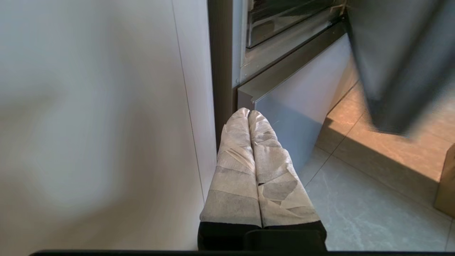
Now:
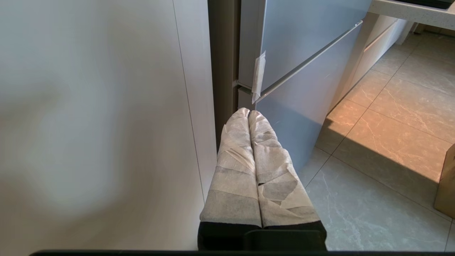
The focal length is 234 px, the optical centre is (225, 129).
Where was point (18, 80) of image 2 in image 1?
[16, 82]
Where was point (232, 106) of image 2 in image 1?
[231, 105]
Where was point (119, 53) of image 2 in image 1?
[117, 54]
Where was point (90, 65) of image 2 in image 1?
[88, 66]
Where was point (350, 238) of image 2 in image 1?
[350, 237]
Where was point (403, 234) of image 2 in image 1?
[404, 234]
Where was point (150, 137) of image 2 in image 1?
[149, 138]
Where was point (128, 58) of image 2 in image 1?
[127, 58]
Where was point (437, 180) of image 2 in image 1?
[437, 180]
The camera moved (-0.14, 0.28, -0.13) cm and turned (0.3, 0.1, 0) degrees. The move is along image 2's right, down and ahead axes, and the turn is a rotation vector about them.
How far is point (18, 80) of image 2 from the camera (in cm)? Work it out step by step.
In image 1: (16, 82)
Lens distortion: small
Corrected for the turn = (16, 82) rotated by (-0.3, -0.1, 0) degrees = (15, 83)
Disparity in x = 15 - 18 = -3 px, too small to triangulate
Depth by eye ≈ 23.3 cm
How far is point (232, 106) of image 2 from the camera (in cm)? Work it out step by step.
In image 1: (231, 105)
Lens distortion: small
Corrected for the turn = (231, 105) rotated by (-0.3, -0.1, 0) degrees = (231, 106)
Disparity in x = 231 - 232 = -1 px, too small to triangulate
Depth by eye ≈ 52.5 cm
